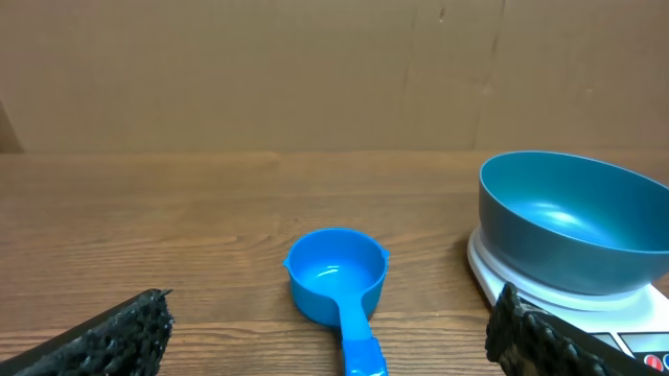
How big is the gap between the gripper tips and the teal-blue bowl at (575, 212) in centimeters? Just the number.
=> 37
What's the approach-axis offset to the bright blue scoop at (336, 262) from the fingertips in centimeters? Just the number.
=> 20
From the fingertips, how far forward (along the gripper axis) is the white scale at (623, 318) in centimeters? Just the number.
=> 13
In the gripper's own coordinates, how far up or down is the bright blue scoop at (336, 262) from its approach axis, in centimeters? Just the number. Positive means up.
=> -14
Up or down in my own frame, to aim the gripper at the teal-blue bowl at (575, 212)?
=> down
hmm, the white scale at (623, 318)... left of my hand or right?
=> right
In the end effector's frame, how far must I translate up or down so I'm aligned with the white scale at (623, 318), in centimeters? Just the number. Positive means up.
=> -14
